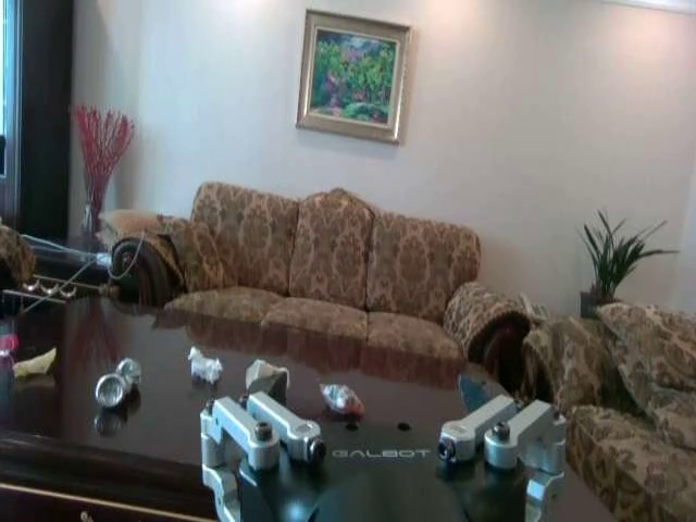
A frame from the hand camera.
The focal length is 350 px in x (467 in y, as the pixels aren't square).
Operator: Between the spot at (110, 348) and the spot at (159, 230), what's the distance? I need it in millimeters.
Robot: ~1161 mm
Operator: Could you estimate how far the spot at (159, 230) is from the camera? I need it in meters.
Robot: ~2.088 m
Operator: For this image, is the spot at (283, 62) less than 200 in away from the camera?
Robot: yes
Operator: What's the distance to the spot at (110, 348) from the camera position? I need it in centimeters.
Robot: ~105.9 cm
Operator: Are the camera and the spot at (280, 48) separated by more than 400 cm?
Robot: no
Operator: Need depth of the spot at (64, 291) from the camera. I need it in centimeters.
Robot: ~203.0 cm
